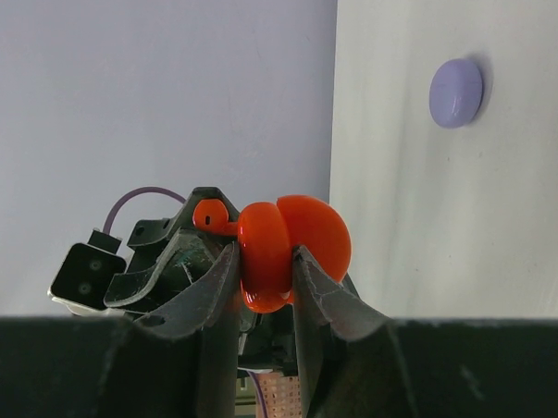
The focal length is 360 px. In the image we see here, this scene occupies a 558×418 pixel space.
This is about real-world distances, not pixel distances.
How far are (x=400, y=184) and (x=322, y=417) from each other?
350 mm

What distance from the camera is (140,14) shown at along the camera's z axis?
0.662 metres

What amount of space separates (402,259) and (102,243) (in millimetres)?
301

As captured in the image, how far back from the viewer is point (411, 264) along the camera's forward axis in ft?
1.236

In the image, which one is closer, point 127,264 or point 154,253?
point 154,253

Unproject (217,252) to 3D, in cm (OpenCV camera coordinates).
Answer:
(-2.8, 1.9, 16.1)

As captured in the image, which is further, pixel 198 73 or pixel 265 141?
pixel 265 141

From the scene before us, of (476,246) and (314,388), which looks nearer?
(314,388)

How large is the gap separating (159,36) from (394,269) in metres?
0.595

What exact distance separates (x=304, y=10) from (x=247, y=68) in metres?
0.152

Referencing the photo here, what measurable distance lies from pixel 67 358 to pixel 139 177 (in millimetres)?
800

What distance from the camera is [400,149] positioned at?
0.396 meters

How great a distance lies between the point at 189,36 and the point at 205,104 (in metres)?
0.127

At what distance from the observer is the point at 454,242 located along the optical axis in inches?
11.55

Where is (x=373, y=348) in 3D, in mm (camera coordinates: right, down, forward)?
(11, 17, 43)

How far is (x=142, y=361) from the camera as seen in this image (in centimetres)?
4.2

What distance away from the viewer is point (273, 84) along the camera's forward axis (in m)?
0.727

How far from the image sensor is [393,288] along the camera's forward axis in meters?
0.429

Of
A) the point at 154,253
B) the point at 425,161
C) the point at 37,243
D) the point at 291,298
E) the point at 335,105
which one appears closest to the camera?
the point at 291,298

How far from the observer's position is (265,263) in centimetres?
13.0

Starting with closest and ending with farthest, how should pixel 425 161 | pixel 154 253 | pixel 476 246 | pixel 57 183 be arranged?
pixel 154 253, pixel 476 246, pixel 425 161, pixel 57 183

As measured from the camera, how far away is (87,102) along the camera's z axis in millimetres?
710

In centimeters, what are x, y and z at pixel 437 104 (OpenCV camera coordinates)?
(12.0, -7.9, 27.4)
